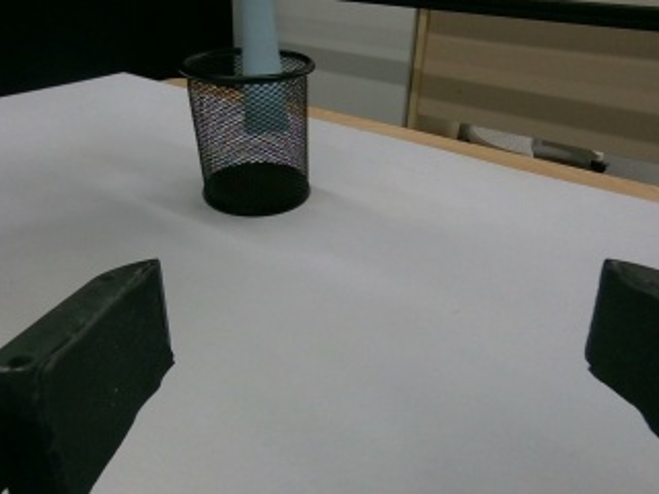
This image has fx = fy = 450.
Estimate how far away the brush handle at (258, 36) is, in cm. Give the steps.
Physical span ≈ 2.7 cm
Edges: (238, 39), (276, 35)
Span in pixels = √((276 − 238)² + (39 − 35)²) = 38 px
Depth = focal length × physical span / span in pixels = 450 × 2.7 / 38 = 32.0 cm
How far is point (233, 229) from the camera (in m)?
0.31
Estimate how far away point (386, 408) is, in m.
0.19
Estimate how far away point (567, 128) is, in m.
1.32
